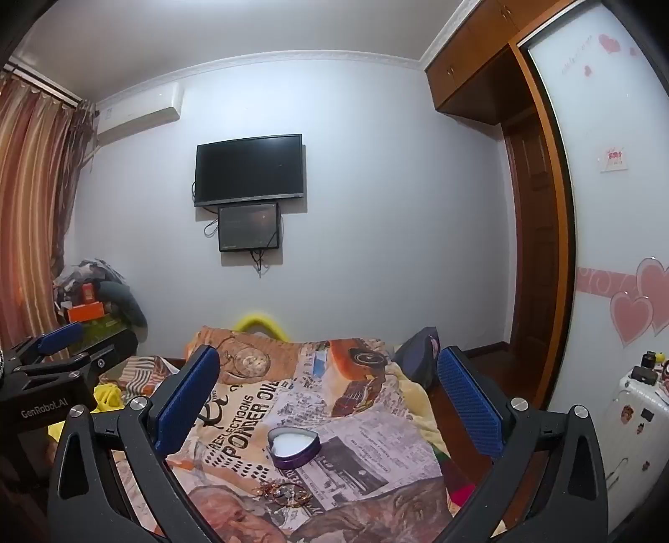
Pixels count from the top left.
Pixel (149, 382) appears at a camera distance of 90cm.
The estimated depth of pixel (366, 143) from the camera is 162cm.
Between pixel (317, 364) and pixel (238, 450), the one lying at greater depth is pixel (317, 364).
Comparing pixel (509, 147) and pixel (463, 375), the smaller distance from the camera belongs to pixel (463, 375).
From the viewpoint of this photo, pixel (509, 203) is 174cm away.
